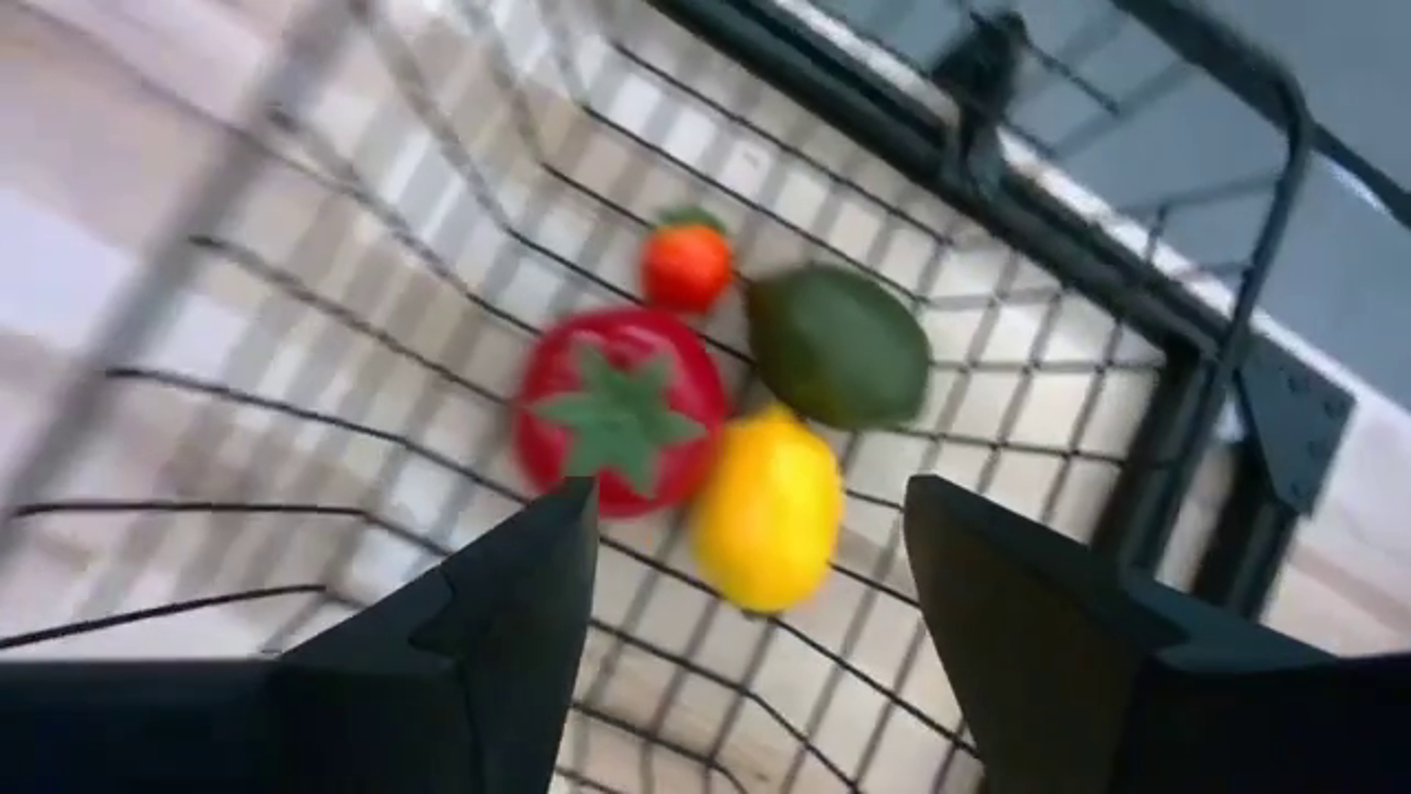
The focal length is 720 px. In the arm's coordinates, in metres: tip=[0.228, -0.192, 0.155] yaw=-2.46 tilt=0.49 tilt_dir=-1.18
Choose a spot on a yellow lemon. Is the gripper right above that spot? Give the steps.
Yellow lemon: pixel (766, 512)
Spot straight below the gripper: (680, 495)
Gap right in the image ≈ 0.028 m
Gap up in the image ≈ -0.006 m
Image right, in the arm's axes = (cos(yaw), sin(yaw)) = (cos(-2.46), sin(-2.46)) = (-0.777, -0.630)
Image up, in the arm's axes = (-sin(yaw), cos(yaw)) = (0.630, -0.777)
Move = gap right × image right + gap up × image up = 0.028 × (-0.777, -0.630) + (-0.006) × (0.630, -0.777) = (-0.026, -0.013) m
Goal = tip + move = (0.228, -0.192) + (-0.026, -0.013) = (0.202, -0.205) m
Length of the move = √((-0.026)² + (-0.013)²) = 0.029 m
Lined up (within 0.02 m)? 0.029 ≥ 0.02, so no
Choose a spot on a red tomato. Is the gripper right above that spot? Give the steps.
Red tomato: pixel (620, 411)
Spot straight below the gripper: (680, 495)
Gap right in the image ≈ -0.020 m
Gap up in the image ≈ 0.024 m
Image right, in the arm's axes = (cos(yaw), sin(yaw)) = (cos(-2.46), sin(-2.46)) = (-0.777, -0.630)
Image up, in the arm's axes = (-sin(yaw), cos(yaw)) = (0.630, -0.777)
Move = gap right × image right + gap up × image up = -0.020 × (-0.777, -0.630) + 0.024 × (0.630, -0.777) = (0.031, -0.006) m
Goal = tip + move = (0.228, -0.192) + (0.031, -0.006) = (0.259, -0.198) m
Length of the move = √(0.031² + (-0.006)²) = 0.032 m
Lined up (within 0.02 m)? 0.032 ≥ 0.02, so no
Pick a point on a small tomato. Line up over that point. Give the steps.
Small tomato: pixel (686, 261)
Spot straight below the gripper: (680, 495)
Gap right in the image ≈ 0.004 m
Gap up in the image ≈ 0.079 m
Image right, in the arm's axes = (cos(yaw), sin(yaw)) = (cos(-2.46), sin(-2.46)) = (-0.777, -0.630)
Image up, in the arm's axes = (-sin(yaw), cos(yaw)) = (0.630, -0.777)
Move = gap right × image right + gap up × image up = 0.004 × (-0.777, -0.630) + 0.079 × (0.630, -0.777) = (0.047, -0.064) m
Goal = tip + move = (0.228, -0.192) + (0.047, -0.064) = (0.275, -0.256) m
Length of the move = √(0.047² + (-0.064)²) = 0.079 m
Lined up before the move (within 0.02 m)? 0.079 ≥ 0.02, so no
